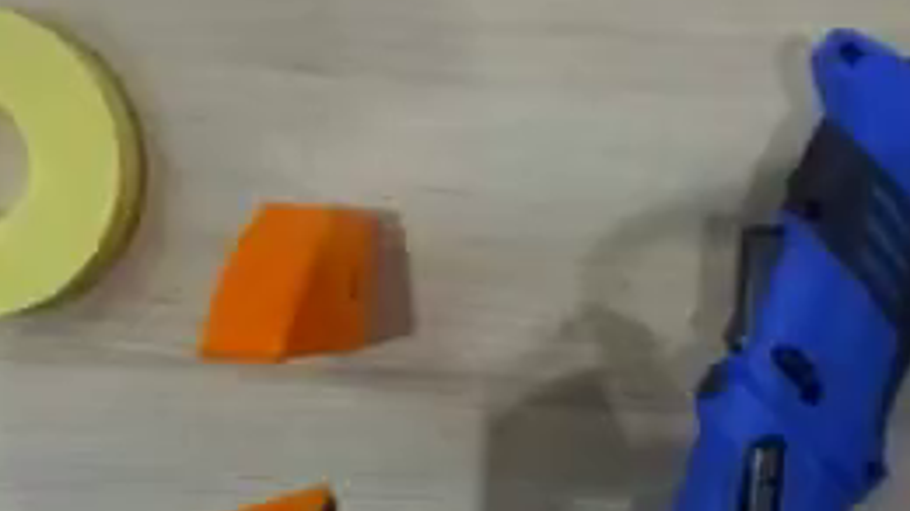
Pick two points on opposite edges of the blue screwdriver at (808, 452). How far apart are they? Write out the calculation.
True span ~ 5.2 cm
Edges: (702, 421), (883, 474)
Span in the image = sqrt((883 - 702)**2 + (474 - 421)**2) = 189 px
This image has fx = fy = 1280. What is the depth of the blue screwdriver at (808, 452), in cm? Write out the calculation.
Distance from the camera = focal length * true span / span in the image = 1280 * 5.2 / 189 = 35.2 cm
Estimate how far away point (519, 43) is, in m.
0.371
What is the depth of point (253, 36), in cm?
37.5
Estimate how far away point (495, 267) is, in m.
0.379
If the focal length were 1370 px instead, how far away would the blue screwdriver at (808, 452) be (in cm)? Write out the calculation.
Distance from the camera = focal length * true span / span in the image = 1370 * 5.2 / 189 = 37.7 cm
